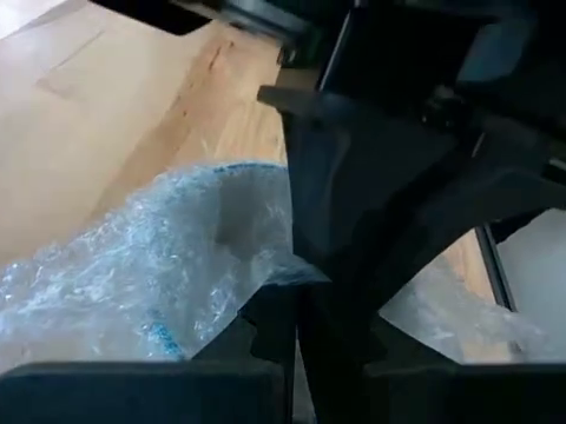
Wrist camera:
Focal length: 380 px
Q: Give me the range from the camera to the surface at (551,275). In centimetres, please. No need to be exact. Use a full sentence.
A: The distance between the lens and the surface at (551,275) is 174 centimetres.
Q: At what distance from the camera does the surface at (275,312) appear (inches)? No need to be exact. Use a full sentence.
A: The surface at (275,312) appears at a camera distance of 3 inches.
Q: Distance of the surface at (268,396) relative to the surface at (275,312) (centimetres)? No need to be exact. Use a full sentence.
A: The Euclidean distance from the surface at (275,312) to the surface at (268,396) measures 4 centimetres.
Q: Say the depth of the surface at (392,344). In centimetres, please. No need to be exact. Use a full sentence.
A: The depth of the surface at (392,344) is 6 centimetres.
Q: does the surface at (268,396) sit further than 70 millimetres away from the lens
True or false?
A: False.
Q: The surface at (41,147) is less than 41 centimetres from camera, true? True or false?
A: True.
